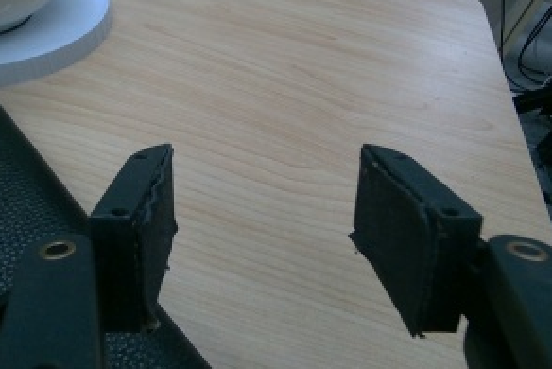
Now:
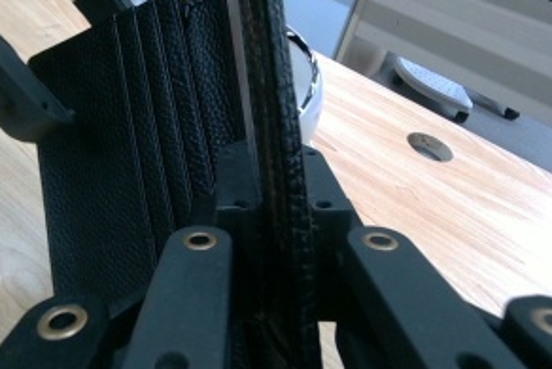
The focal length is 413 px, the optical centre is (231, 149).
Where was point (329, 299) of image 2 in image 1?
on the gripper
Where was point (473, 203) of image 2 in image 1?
[286, 3]
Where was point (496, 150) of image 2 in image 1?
out of view
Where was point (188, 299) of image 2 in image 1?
on the gripper
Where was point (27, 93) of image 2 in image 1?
moved
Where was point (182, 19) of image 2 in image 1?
out of view
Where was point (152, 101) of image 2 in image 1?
out of view
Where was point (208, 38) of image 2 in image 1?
out of view
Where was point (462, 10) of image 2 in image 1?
out of view
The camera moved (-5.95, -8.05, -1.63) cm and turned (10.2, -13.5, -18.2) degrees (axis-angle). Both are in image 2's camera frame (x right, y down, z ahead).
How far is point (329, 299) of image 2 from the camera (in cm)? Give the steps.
Match in image 1: it moves with the camera, so can't triangulate
Depth ≈ 7.8 cm
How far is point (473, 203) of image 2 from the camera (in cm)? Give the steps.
Match in image 1: (286, 3)
Lens distortion: small
Corrected for the turn = (286, 3) rotated by (-10.2, 13.5, 18.2) degrees = (418, 114)
Parallax in y = 114 − 203 = -89 px
Pixels from centre = 114 − 149 = -35 px
Depth = (focal length × move down − pixels from centre × move ahead) ÷ parallax = (413 × (-8.05) − (-35) × (-1.63)) ÷ (-89) = (-3324.65 − 57.05) ÷ (-89) = -3381.7 ÷ (-89) = 38.0 cm
